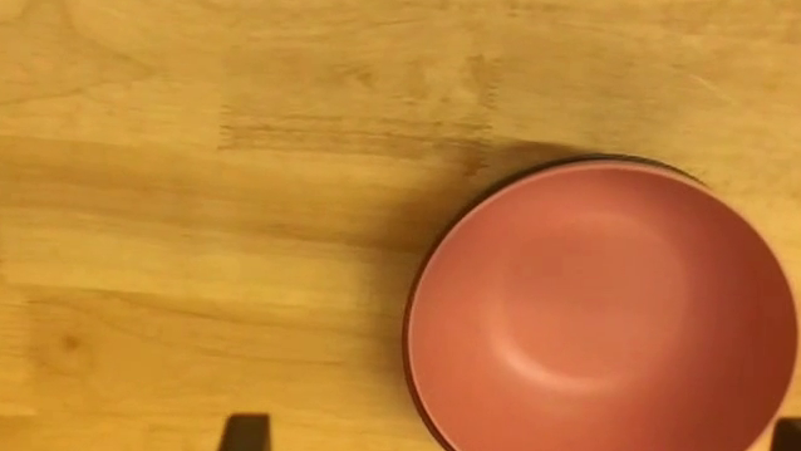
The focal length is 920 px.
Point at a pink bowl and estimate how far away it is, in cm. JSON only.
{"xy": [600, 326], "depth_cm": 50.3}
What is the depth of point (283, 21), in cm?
44.7
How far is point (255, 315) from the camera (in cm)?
50.1
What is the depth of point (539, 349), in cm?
50.8
